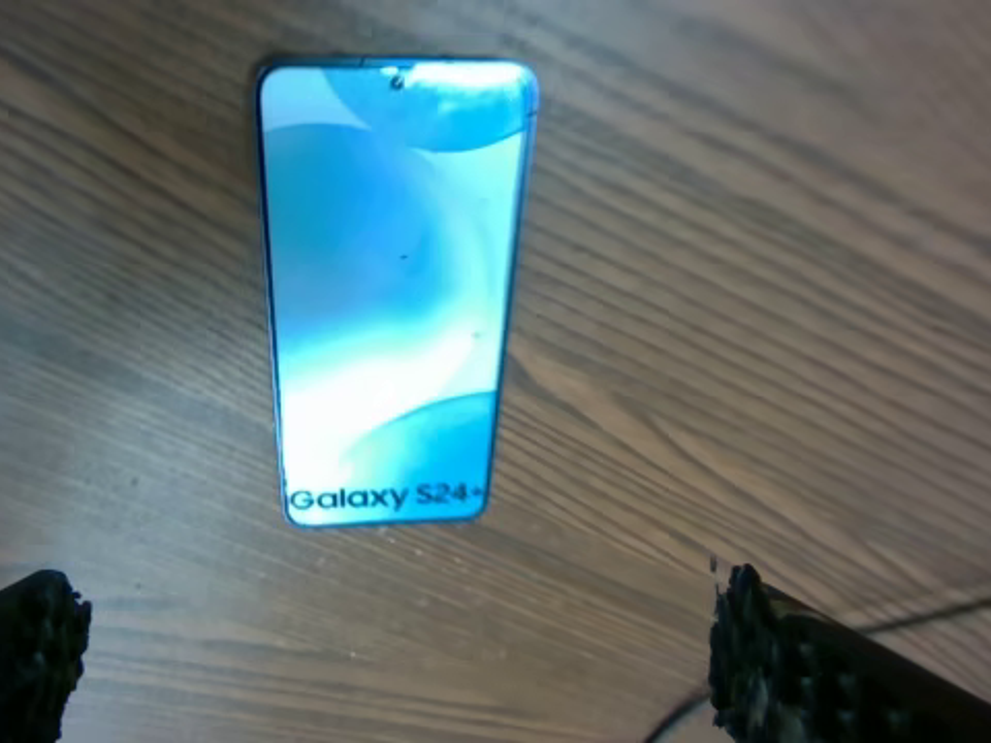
left-right and up-down from the gripper's centerline to the phone located at (393, 135) (inches; positive means right and down)	(0, -2)
remaining stroke from the gripper tips to the phone located at (393, 135) (inches)	5
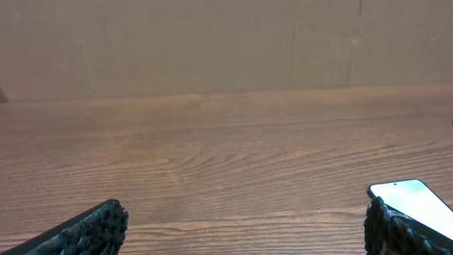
remaining stroke from the gripper tips to the phone located at (407, 194) (inches)	7
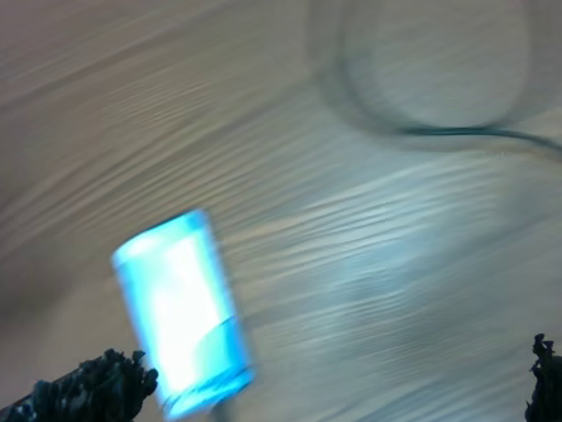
remaining stroke from the gripper tips to the phone located at (166, 263) (inches)	9
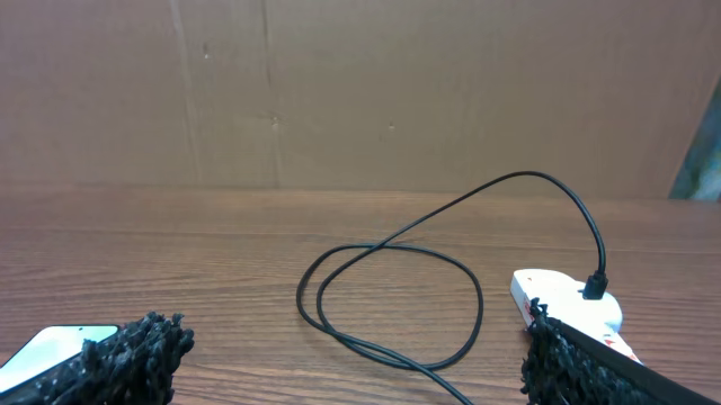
remaining stroke from the gripper tips to the phone located at (53, 347) (inches)	6
